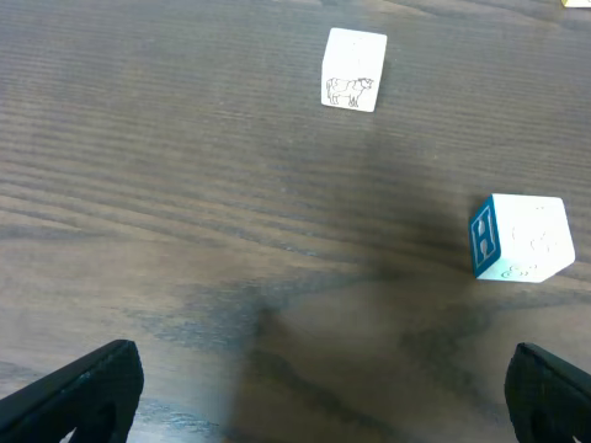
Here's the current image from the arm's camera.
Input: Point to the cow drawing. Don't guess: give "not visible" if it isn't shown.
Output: (349, 87)
